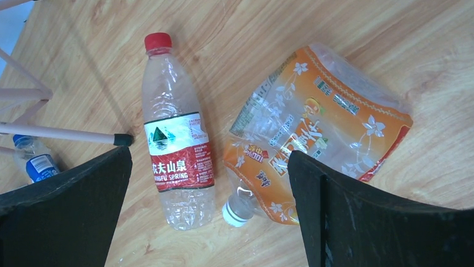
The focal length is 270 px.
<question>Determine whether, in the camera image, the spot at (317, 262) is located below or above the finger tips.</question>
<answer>below</answer>
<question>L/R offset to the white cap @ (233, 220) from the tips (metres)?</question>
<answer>right 0.021 metres</answer>
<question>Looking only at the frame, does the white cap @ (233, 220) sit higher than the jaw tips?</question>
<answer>no</answer>
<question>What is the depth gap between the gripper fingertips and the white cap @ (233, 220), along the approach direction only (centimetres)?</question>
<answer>1.6 centimetres</answer>
